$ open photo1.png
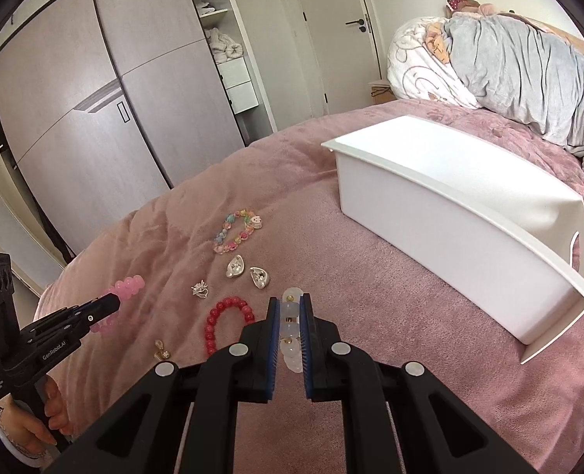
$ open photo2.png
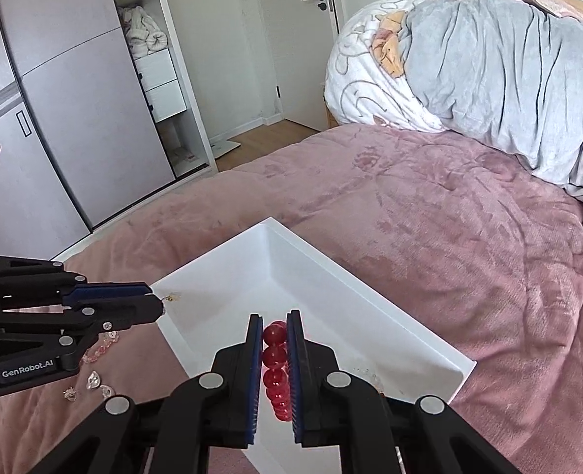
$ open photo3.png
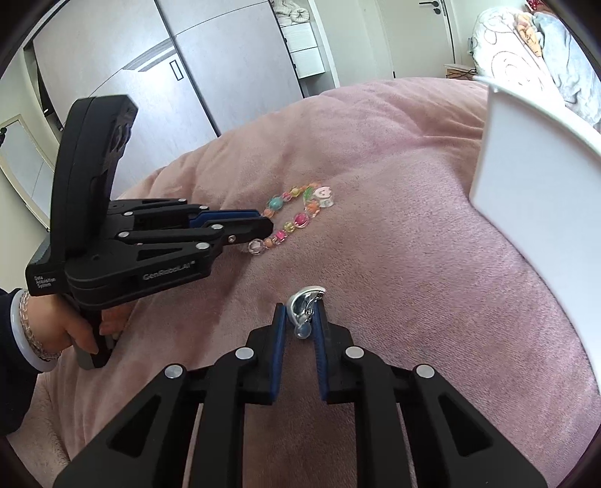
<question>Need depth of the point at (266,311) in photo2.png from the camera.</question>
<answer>around 388 mm</answer>
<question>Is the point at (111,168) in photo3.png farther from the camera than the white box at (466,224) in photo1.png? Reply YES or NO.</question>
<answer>NO</answer>
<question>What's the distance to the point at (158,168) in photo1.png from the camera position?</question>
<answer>around 1324 mm</answer>
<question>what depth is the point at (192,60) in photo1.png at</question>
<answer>around 1089 mm</answer>
